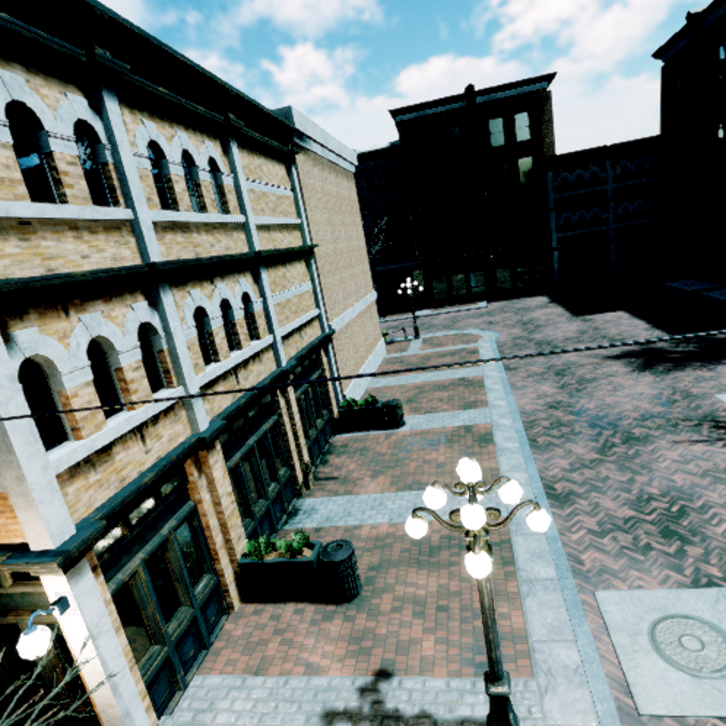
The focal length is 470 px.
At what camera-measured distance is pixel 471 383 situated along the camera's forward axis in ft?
60.4

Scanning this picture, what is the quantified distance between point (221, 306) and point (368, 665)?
7032 mm

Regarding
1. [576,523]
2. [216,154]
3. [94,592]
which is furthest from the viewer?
[216,154]

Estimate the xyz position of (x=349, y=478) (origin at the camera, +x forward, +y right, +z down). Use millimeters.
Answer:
(12682, -330, 3128)

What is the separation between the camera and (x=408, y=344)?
27246mm

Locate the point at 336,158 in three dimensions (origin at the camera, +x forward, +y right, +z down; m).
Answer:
(20.31, -1.09, -8.84)

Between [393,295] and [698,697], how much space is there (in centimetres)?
3853

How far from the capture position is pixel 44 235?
5709 mm

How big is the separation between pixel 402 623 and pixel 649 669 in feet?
11.5

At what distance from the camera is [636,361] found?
17.7 metres

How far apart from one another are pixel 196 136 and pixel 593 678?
1116 cm

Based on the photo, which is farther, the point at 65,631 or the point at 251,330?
the point at 251,330

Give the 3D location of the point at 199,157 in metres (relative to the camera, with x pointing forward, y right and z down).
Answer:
(9.33, -3.19, -4.04)

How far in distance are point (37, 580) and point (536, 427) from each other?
1218 cm

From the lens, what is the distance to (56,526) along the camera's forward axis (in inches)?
204

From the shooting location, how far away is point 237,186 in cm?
1064

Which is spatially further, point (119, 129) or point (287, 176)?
point (287, 176)

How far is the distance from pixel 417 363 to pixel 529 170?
814 inches

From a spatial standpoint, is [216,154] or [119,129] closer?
[119,129]

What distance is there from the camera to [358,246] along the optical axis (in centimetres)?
2294

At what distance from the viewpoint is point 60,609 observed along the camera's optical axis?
521cm

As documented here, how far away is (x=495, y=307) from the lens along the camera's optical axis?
113ft

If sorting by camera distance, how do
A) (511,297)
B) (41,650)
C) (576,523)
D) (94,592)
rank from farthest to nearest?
(511,297) > (576,523) > (94,592) > (41,650)
